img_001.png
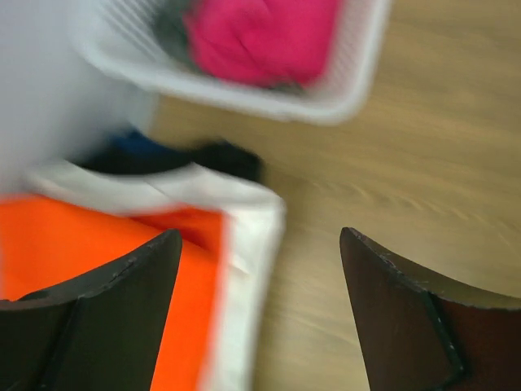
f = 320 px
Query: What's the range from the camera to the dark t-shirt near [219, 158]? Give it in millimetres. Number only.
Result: 332
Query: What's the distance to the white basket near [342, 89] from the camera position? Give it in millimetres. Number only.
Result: 262
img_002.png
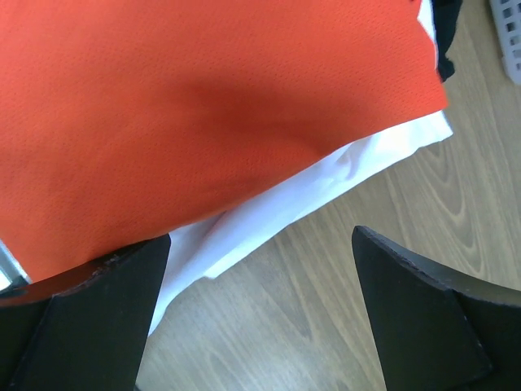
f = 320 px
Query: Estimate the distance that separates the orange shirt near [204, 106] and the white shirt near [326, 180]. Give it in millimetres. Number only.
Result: 86
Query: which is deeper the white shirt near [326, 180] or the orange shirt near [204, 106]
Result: white shirt
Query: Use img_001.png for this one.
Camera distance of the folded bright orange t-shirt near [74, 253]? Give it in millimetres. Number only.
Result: 272
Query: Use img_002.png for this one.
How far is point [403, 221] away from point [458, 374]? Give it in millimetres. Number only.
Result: 205
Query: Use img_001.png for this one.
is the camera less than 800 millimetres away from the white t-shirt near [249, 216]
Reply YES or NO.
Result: YES
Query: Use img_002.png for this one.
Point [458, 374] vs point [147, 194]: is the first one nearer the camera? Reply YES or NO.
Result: YES
